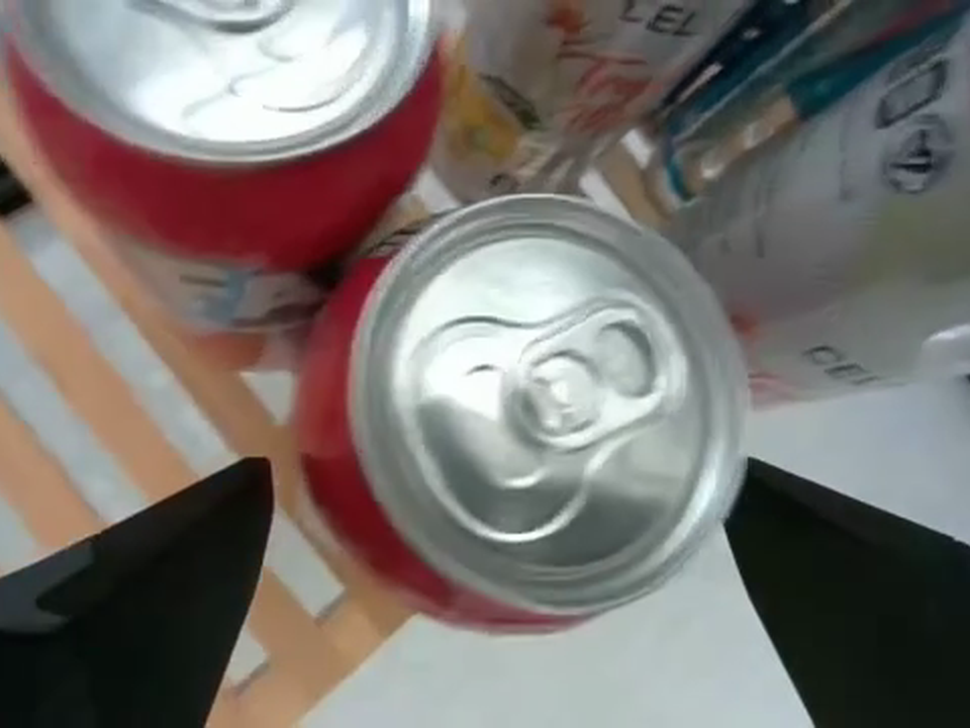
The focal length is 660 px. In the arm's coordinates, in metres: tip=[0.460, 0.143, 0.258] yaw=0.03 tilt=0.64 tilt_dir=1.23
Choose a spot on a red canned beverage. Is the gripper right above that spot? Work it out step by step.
Red canned beverage: at (229, 114)
Spot straight below the gripper: (490, 484)
Error right in the picture: about -0.045 m
Error up in the picture: about 0.045 m
Picture right, in the arm's axes = (cos(yaw), sin(yaw)) = (cos(0.03), sin(0.03)) = (1.000, 0.030)
Picture up, in the arm's axes = (-sin(yaw), cos(yaw)) = (-0.030, 1.000)
Move = error right * picture right + error up * picture up = -0.045 * (1.000, 0.030) + 0.045 * (-0.030, 1.000) = (-0.046, 0.044) m
Target = tip + move = (0.460, 0.143) + (-0.046, 0.044) = (0.414, 0.187) m
Length of the move = sqrt((-0.046)^2 + 0.044^2) = 0.064 m
Lined up (within 0.02 m)? 0.064 >= 0.02, so no
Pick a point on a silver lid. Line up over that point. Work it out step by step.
Silver lid: at (548, 401)
Spot straight below the gripper: (490, 484)
Error right in the picture: about -0.006 m (measured in the arm's xy plane; from this camera angle, the point appears right of the landing spot)
Error up in the picture: about 0.007 m
Picture right, in the arm's axes = (cos(yaw), sin(yaw)) = (cos(0.03), sin(0.03)) = (1.000, 0.030)
Picture up, in the arm's axes = (-sin(yaw), cos(yaw)) = (-0.030, 1.000)
Move = error right * picture right + error up * picture up = -0.006 * (1.000, 0.030) + 0.007 * (-0.030, 1.000) = (-0.006, 0.007) m
Target = tip + move = (0.460, 0.143) + (-0.006, 0.007) = (0.454, 0.150) m
Length of the move = sqrt((-0.006)^2 + 0.007^2) = 0.009 m
Lined up before the move (within 0.02 m)? 0.009 < 0.02, so yes
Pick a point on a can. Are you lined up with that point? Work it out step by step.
Can: at (876, 239)
Spot straight below the gripper: (490, 484)
Error right in the picture: about 0.054 m
Error up in the picture: about 0.037 m
Picture right, in the arm's axes = (cos(yaw), sin(yaw)) = (cos(0.03), sin(0.03)) = (1.000, 0.030)
Picture up, in the arm's axes = (-sin(yaw), cos(yaw)) = (-0.030, 1.000)
Move = error right * picture right + error up * picture up = 0.054 * (1.000, 0.030) + 0.037 * (-0.030, 1.000) = (0.053, 0.039) m
Target = tip + move = (0.460, 0.143) + (0.053, 0.039) = (0.513, 0.182) m
Length of the move = sqrt(0.053^2 + 0.039^2) = 0.066 m
Lined up (within 0.02 m)? 0.066 >= 0.02, so no
